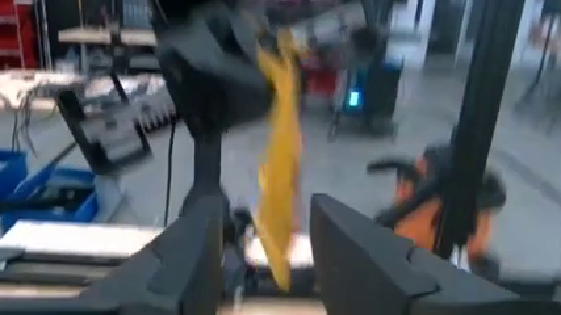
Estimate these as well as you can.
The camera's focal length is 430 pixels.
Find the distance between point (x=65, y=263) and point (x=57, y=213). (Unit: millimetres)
1688 mm
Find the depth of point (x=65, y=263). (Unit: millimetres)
696 mm
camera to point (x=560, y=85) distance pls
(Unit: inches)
183.0 in
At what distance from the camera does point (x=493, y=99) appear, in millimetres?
564 mm
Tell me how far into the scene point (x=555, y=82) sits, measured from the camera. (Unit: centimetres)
464.5 cm
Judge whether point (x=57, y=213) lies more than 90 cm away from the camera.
Yes
